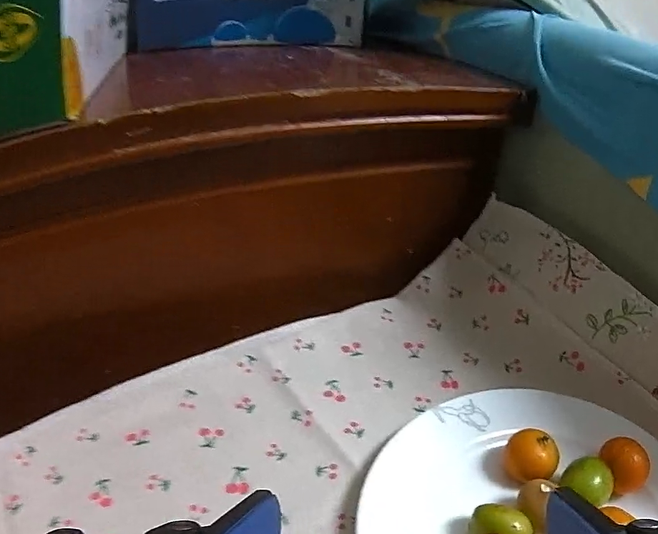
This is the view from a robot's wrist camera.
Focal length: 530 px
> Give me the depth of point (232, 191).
33.5 cm.
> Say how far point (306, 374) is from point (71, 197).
18.5 cm.
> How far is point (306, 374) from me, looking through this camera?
33.7 cm.
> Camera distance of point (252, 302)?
38.5 cm.
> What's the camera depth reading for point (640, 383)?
28.6 cm.
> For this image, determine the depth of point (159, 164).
30.5 cm.
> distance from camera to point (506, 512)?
22.2 cm.
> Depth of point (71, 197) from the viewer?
29.2 cm.
